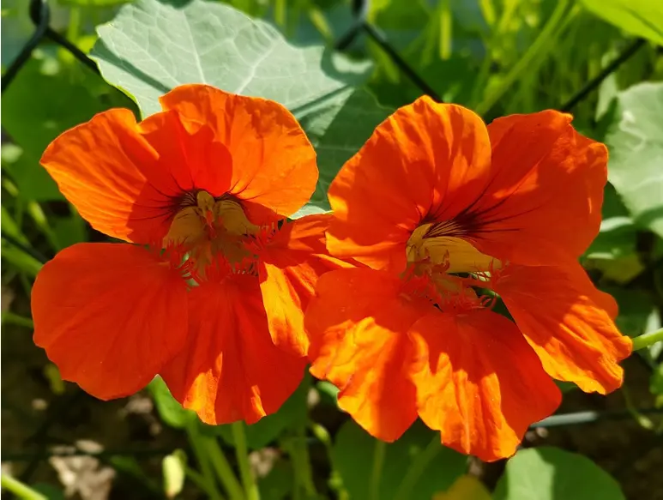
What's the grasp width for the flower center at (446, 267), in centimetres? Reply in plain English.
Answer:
A gripper closing on the flower center at (446, 267) needs an opening of about 1.3 centimetres.
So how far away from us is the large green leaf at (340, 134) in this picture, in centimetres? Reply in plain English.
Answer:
The camera sees the large green leaf at (340, 134) at a depth of 17.2 centimetres.
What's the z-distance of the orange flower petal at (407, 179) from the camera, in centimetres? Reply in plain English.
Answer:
Along the camera's viewing axis, the orange flower petal at (407, 179) is 14.0 centimetres out.
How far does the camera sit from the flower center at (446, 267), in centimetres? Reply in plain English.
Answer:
By my estimate, the flower center at (446, 267) is 16.2 centimetres from the camera.
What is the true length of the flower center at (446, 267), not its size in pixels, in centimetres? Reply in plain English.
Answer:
The true length of the flower center at (446, 267), not its pixel size, is 1.9 centimetres.
